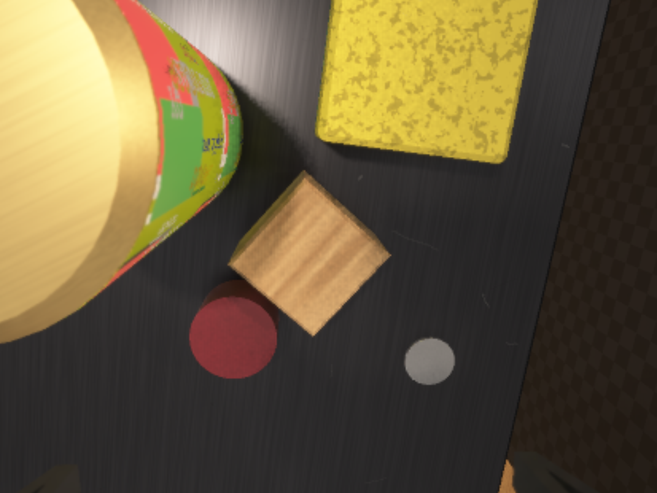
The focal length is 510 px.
### Pick the farther one: the sponge at pixel 430,37 or the coin at pixel 428,360. Answer in JSON.
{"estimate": "coin"}

### the depth at the cap at pixel 234,329 in inches? Answer in JSON.
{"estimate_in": 7.1}

### Can you tell if the can at pixel 38,132 is more than 2 inches away from the camera? Answer in JSON.
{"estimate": true}

